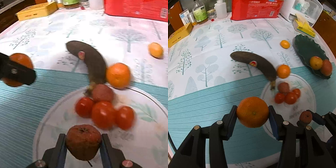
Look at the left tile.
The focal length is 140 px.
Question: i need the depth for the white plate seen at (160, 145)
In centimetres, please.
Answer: roughly 15.3cm

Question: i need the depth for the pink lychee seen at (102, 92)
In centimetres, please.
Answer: roughly 17.9cm

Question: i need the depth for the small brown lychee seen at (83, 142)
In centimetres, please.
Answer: roughly 10.0cm

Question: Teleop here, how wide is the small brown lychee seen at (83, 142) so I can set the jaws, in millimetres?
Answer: roughly 28mm

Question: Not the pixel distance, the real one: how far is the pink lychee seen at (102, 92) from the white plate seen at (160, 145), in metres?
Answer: roughly 0.106m

